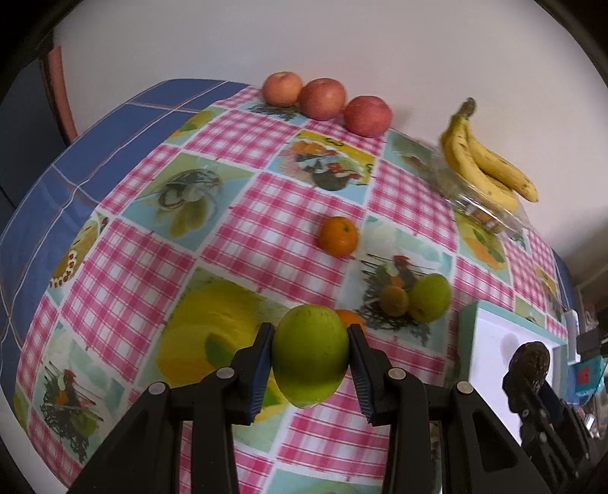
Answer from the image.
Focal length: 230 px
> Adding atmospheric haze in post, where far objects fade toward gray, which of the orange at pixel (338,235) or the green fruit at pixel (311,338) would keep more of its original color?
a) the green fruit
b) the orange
a) the green fruit
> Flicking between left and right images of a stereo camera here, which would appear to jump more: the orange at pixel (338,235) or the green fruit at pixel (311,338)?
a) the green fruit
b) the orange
a) the green fruit
